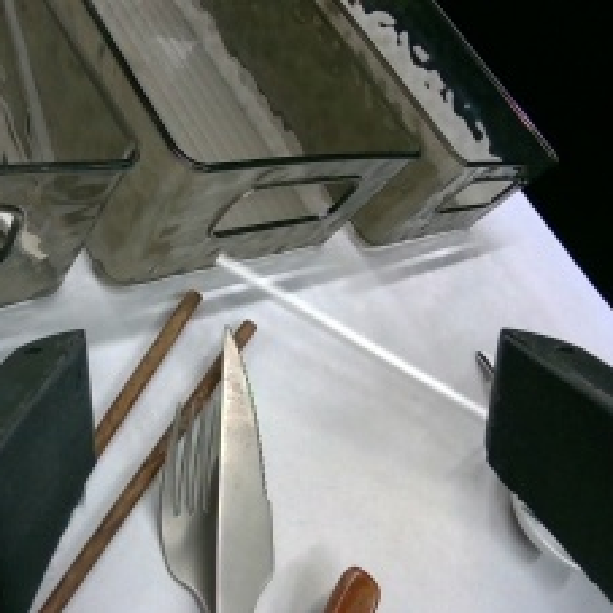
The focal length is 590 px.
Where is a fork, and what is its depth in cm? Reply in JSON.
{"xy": [184, 506], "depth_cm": 20.5}
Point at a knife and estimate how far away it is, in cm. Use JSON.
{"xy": [241, 500], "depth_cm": 20.8}
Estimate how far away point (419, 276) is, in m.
0.377
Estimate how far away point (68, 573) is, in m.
0.178
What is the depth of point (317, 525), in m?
0.238
